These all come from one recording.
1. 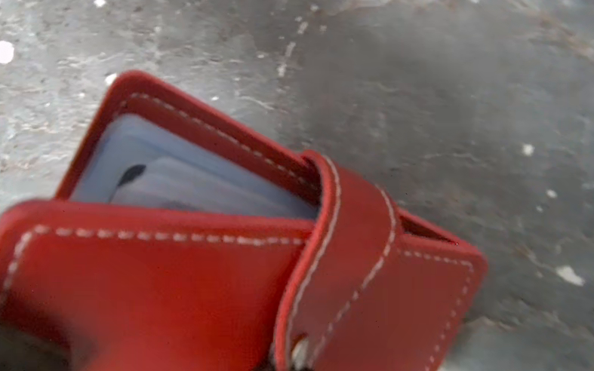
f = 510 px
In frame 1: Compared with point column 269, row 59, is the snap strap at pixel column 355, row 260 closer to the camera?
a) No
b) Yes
b
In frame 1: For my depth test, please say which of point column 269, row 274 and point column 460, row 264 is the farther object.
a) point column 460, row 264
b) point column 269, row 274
a
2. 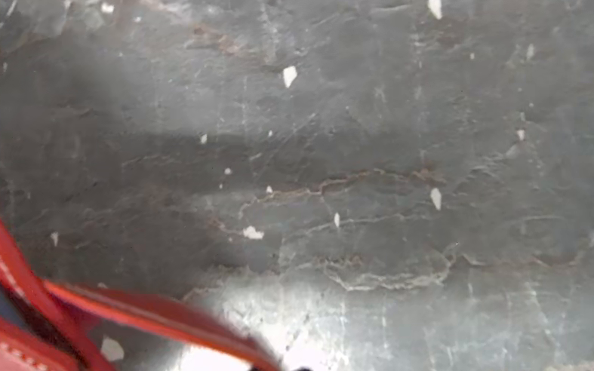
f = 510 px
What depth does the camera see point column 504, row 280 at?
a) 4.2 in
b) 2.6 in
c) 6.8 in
c
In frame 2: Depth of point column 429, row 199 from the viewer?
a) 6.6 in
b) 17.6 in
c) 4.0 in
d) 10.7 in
a
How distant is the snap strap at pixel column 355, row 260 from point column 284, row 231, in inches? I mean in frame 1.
0.7 in
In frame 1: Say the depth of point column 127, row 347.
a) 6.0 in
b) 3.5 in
b
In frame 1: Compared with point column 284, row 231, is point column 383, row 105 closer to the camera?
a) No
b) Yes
a
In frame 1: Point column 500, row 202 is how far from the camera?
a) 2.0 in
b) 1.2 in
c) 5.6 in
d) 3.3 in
c
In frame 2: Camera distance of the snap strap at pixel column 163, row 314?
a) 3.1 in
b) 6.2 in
b
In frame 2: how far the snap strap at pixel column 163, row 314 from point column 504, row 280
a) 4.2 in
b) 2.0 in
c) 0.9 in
a
